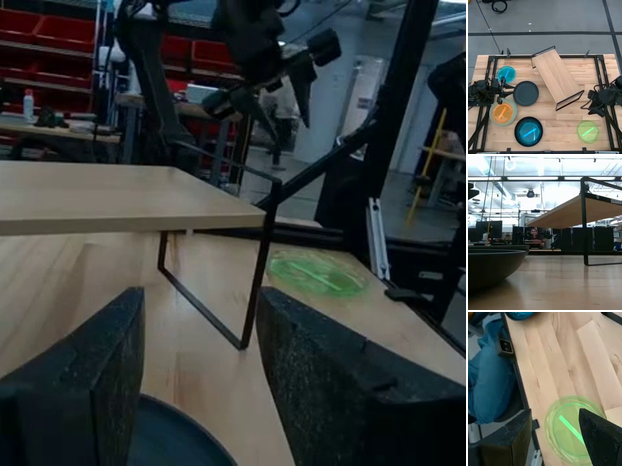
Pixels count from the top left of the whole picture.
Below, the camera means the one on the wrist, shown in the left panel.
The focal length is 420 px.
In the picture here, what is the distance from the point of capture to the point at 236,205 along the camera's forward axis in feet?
1.319

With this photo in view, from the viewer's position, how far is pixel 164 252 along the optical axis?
0.601m

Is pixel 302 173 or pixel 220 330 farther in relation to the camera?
pixel 302 173

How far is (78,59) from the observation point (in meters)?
3.432

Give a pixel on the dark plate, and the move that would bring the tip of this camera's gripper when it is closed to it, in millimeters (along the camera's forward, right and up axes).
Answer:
[180, 438], offset (160, -28, -114)

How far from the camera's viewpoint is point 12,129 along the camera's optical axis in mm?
2681

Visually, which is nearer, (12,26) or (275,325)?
(275,325)

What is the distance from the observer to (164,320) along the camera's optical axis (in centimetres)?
46.2

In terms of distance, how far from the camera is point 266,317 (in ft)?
0.330

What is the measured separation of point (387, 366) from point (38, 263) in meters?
0.536

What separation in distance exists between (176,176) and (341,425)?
437 mm

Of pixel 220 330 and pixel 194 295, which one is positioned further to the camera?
pixel 194 295

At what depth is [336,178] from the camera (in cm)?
86.8

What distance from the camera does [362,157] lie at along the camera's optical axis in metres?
0.774

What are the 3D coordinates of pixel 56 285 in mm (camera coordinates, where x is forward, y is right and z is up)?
(480, -213, -63)

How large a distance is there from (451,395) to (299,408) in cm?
3.1

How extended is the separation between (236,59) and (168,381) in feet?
1.258

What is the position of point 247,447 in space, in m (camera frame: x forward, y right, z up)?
(0.318, 0.010, -0.161)
